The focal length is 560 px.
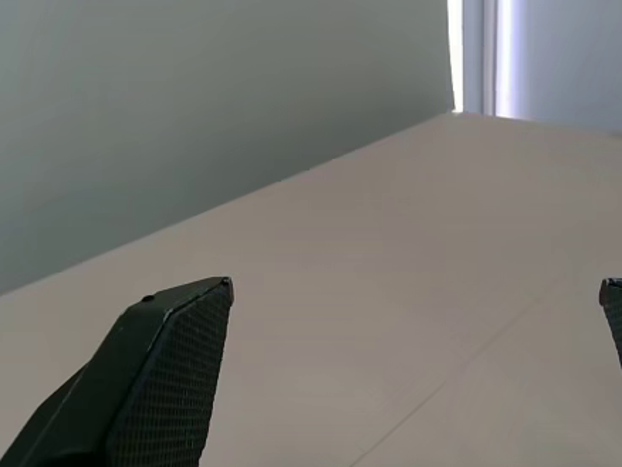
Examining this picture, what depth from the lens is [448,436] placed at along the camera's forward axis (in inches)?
12.40

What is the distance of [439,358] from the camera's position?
0.375m

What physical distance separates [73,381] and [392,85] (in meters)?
0.881

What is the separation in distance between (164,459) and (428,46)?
94.2cm

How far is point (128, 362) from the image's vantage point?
0.068m

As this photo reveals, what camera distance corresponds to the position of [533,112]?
0.973 metres

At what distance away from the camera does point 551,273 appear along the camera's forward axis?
443 mm

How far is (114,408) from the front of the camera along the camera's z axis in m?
0.062

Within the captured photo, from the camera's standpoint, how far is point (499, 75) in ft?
3.275

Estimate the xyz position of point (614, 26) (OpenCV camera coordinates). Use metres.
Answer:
(0.468, -0.321, 0.834)

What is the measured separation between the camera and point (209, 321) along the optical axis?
0.091 meters

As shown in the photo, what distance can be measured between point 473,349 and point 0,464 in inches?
13.83

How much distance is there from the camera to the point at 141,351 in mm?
70

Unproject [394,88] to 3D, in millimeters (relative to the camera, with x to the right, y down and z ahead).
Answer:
(134, -232, 898)

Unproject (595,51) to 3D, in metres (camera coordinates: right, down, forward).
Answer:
(0.454, -0.291, 0.863)

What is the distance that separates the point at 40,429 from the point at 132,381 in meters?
0.011

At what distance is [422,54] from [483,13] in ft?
0.503
